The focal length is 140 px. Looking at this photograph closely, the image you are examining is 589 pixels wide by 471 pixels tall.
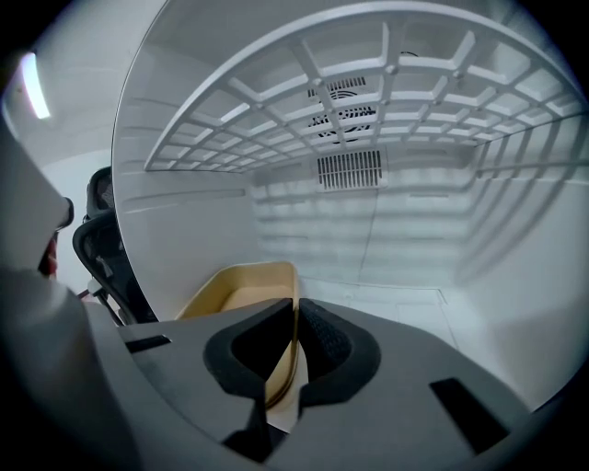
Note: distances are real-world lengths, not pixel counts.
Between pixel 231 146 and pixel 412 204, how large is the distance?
0.229 m

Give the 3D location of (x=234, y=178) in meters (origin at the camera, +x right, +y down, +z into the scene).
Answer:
(-0.107, -0.093, 0.218)

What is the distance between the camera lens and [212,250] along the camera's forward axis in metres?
0.191

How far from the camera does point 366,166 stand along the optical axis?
168mm

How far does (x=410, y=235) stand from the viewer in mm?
164

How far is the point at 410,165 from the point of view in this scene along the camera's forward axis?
0.141 metres

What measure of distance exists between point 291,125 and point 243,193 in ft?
0.561

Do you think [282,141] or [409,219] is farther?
[409,219]

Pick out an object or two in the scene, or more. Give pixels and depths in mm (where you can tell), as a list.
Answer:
- wire shelf (369, 92)
- container (242, 284): 188 mm

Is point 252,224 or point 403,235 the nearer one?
point 403,235

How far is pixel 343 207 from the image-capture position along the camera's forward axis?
19.9 cm

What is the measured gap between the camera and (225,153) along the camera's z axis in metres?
0.129

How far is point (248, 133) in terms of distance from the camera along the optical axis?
4.01 inches

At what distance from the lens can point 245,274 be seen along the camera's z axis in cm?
18.6

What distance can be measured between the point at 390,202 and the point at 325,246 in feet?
0.395

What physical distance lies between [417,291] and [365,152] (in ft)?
0.721

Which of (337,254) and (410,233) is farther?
(337,254)

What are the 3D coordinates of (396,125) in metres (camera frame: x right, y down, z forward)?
(0.129, -0.139, 0.129)
